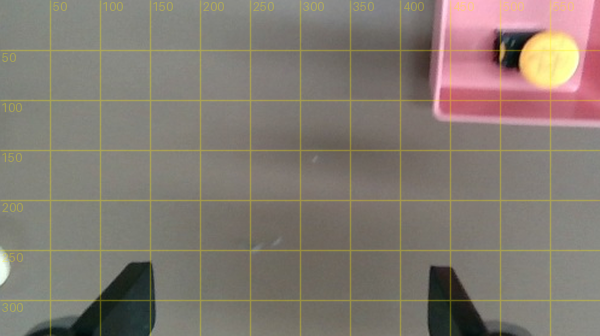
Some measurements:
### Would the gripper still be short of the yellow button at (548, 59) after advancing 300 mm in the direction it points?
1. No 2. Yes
1

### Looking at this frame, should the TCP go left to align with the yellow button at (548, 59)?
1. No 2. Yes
1

